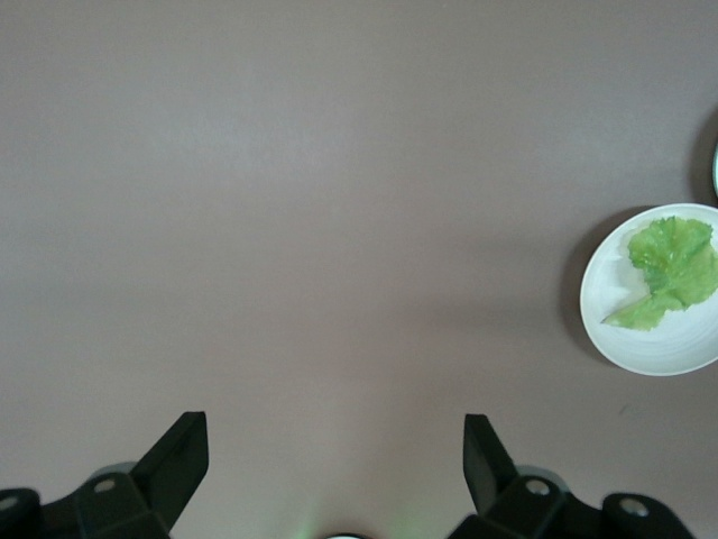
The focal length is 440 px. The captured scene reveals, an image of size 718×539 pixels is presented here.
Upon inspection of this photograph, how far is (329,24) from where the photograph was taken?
53.6 centimetres

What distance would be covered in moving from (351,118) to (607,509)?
52.9 centimetres

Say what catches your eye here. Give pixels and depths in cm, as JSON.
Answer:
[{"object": "beige plate", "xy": [628, 336], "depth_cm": 58.2}, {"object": "lettuce", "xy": [671, 271], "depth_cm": 55.0}]

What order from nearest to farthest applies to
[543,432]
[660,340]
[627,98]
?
[627,98] → [660,340] → [543,432]

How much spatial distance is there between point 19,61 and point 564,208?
73.9 centimetres

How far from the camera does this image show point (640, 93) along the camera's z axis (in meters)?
0.530

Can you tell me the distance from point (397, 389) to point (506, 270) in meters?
0.227

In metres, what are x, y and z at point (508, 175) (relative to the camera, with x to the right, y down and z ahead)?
(0.189, -0.127, 0.560)

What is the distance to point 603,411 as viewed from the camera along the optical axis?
616 mm

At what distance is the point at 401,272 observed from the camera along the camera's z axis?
59.3 centimetres

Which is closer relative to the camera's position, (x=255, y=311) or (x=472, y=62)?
(x=472, y=62)

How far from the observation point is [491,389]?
0.620 meters

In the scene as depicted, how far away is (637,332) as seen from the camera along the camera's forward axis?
1.909 feet

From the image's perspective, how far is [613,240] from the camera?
55.3cm

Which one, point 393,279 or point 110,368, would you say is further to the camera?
point 110,368

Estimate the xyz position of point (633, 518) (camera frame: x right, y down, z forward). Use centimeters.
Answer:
(5.8, 5.2, 9.3)

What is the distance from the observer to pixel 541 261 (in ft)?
1.899

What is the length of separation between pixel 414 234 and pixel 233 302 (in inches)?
10.67
